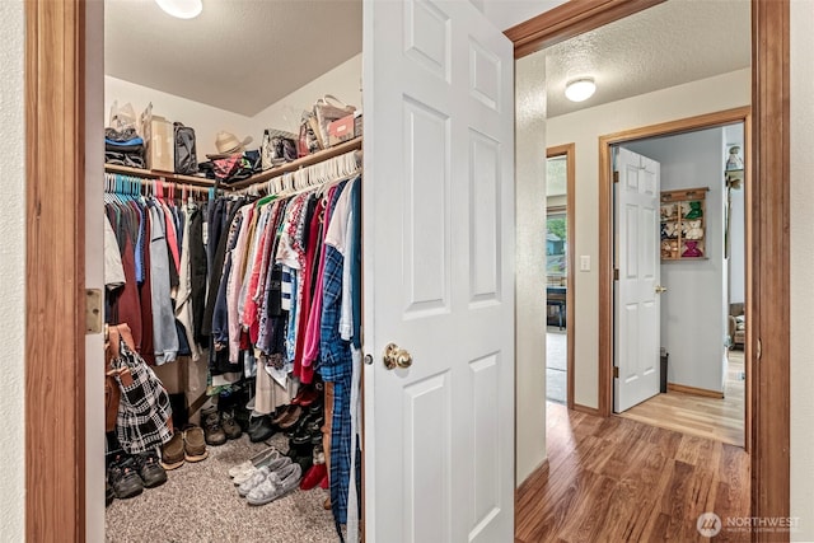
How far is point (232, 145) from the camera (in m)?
2.793
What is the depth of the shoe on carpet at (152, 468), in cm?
204.5
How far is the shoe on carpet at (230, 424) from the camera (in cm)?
253.3
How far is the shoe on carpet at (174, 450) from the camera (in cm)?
219.7
